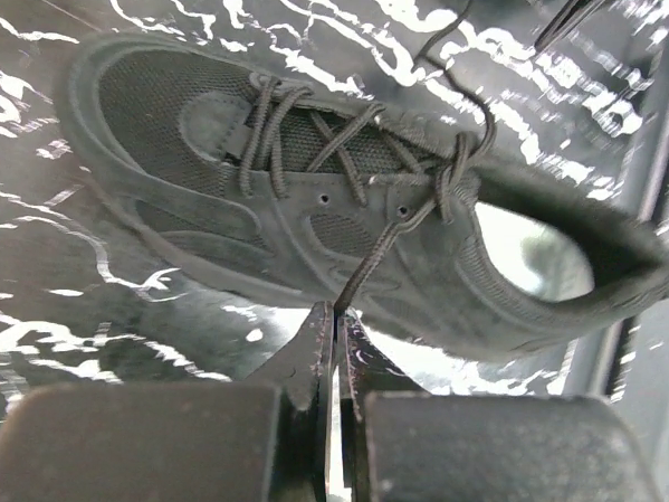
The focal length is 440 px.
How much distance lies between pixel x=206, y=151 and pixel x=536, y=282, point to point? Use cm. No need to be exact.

17

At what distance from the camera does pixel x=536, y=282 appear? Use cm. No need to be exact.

22

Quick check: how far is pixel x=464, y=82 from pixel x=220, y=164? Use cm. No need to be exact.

19

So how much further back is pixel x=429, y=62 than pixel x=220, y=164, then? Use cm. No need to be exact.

11

